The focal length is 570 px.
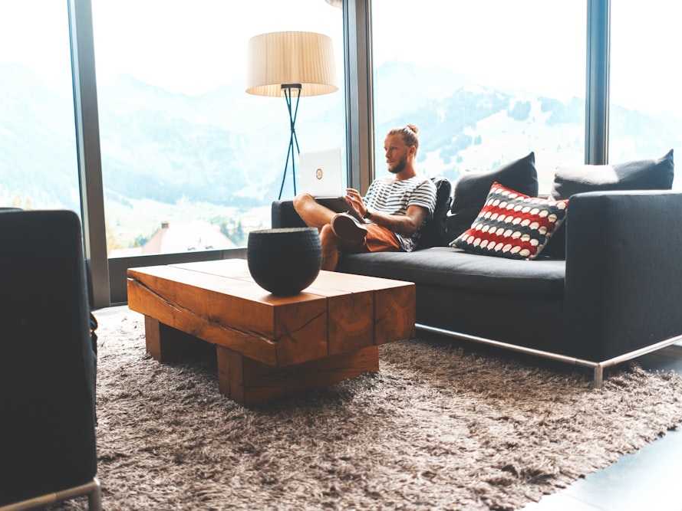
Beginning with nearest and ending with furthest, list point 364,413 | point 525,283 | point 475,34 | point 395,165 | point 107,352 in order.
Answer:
point 364,413 → point 525,283 → point 107,352 → point 395,165 → point 475,34

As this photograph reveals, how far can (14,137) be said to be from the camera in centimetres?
356

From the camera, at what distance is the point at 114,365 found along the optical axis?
2.26 m

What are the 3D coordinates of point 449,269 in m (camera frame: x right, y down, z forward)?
(0.45, 0.06, 2.37)

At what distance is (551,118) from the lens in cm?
348

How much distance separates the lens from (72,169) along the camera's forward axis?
371 cm

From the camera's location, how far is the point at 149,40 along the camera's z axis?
4005 mm

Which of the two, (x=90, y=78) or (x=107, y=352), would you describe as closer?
(x=107, y=352)

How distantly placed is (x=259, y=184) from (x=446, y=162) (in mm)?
1488

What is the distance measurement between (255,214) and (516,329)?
9.40 ft

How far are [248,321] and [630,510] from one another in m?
1.03

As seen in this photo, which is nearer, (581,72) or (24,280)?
(24,280)

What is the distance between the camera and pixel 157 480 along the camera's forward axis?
1312mm

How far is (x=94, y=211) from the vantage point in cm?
367

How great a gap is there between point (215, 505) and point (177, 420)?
0.51m

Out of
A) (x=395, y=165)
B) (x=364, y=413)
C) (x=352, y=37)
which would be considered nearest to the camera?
(x=364, y=413)

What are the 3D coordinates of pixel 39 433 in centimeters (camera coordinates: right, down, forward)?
(-54, 32, 102)

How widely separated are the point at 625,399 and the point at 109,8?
3743mm

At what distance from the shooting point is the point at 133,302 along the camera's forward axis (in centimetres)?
238

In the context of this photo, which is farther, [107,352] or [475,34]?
[475,34]

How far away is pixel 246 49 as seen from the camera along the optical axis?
3771 millimetres

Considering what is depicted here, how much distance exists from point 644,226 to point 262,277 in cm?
131

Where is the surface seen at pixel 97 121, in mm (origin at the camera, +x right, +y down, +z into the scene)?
(-1569, -863, 3654)
